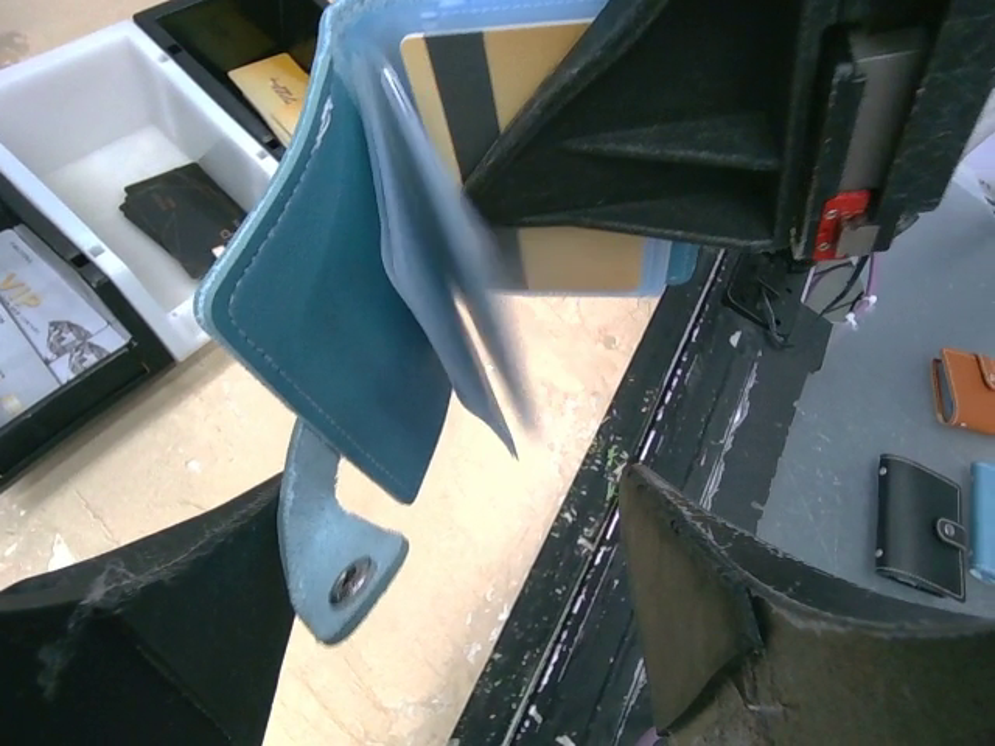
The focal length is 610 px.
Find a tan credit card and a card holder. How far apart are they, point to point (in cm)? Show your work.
Tan credit card: pixel (274, 81), depth ~ 47.6 cm
Card holder: pixel (921, 552), depth ~ 49.4 cm
Difference across the image ~ 64.9 cm
Depth difference = 49.4 - 47.6 = 1.8 cm
Straight-line distance = sqrt(difference across the image**2 + depth difference**2) = sqrt(64.9**2 + 1.8**2) = 64.9 cm
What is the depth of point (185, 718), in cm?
8.3
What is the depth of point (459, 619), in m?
0.396
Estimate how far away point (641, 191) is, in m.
0.146
